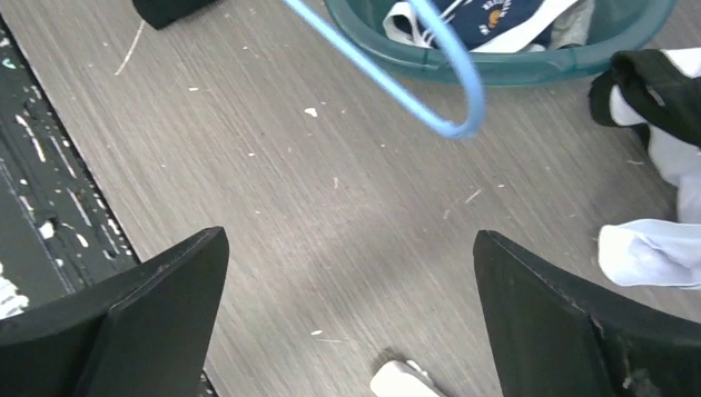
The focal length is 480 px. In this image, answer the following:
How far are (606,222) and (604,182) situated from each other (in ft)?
0.108

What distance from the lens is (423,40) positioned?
37.9cm

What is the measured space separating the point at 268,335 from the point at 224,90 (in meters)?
0.213

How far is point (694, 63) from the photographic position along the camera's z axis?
0.864 feet

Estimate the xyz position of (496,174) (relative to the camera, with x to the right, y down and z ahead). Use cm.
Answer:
(12.2, -2.1, 40.0)

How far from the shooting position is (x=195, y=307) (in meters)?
0.123

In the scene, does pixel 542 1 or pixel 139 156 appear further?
pixel 139 156

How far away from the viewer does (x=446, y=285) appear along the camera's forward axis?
0.397 m

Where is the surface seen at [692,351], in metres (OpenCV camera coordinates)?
(0.039, 0.017, 0.054)

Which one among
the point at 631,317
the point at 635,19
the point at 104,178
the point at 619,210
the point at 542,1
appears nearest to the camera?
the point at 631,317

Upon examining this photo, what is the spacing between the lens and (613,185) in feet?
1.288

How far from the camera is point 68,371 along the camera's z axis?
70 mm

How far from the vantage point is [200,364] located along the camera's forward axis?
0.130m

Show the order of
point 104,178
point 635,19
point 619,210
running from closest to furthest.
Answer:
point 635,19
point 619,210
point 104,178

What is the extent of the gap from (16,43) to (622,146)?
0.546m

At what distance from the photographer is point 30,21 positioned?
0.435m

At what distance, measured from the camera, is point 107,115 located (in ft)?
1.392

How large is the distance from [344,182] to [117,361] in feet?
1.075

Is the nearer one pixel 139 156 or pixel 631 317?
pixel 631 317

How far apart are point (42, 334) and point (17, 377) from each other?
1.0 cm

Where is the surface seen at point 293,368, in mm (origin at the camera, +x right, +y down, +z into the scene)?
(-47, 140, 401)

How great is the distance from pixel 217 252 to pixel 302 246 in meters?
0.263
